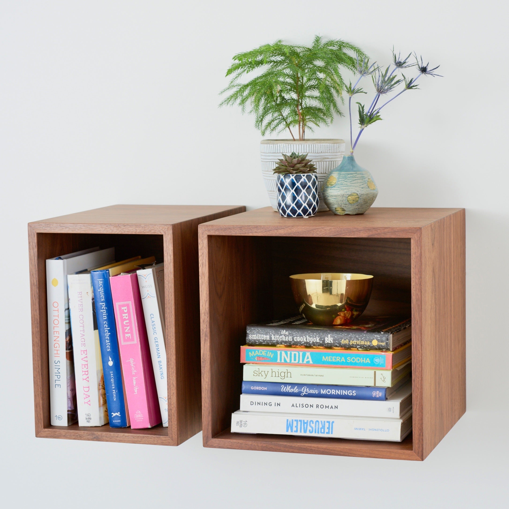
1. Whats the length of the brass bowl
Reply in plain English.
In the real world, the longest dimension of the brass bowl is about 0.13 meters.
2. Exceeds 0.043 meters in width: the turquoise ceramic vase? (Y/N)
Y.
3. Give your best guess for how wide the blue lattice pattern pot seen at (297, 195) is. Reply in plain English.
The width across the blue lattice pattern pot seen at (297, 195) works out to 0.07 meters.
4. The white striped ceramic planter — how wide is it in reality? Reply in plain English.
The real-world width of the white striped ceramic planter is close to 0.14 meters.
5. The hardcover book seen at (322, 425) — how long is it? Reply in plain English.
The object referred to as the hardcover book seen at (322, 425) is roughly 0.28 meters long.
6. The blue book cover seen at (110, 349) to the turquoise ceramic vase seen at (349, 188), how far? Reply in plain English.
From the blue book cover seen at (110, 349) to the turquoise ceramic vase seen at (349, 188) it is 0.47 meters.
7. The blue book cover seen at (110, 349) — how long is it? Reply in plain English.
The real-world length of the blue book cover seen at (110, 349) comes to approximately 0.26 meters.
